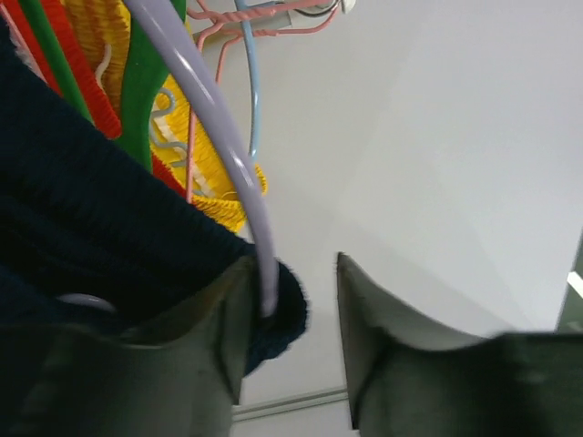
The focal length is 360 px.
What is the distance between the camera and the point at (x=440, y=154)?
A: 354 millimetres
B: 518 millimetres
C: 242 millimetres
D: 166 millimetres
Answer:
B
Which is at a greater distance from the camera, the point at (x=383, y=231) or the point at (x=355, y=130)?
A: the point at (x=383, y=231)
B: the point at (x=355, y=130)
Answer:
A
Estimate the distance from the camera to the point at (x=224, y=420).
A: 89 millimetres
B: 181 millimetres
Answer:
A
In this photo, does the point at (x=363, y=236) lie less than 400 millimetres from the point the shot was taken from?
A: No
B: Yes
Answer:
A
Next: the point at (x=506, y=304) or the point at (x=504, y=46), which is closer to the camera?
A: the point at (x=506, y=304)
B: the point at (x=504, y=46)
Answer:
B
